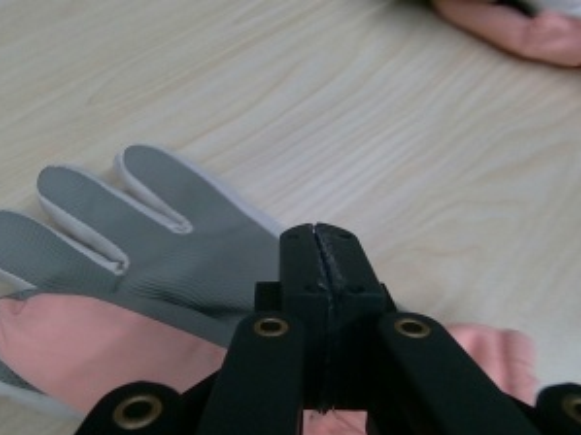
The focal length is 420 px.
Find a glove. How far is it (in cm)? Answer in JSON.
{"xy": [133, 282], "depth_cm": 15.5}
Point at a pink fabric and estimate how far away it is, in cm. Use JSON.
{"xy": [82, 346], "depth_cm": 10.9}
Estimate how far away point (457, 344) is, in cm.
6.9
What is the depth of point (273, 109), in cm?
22.9
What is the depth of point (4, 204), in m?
0.20
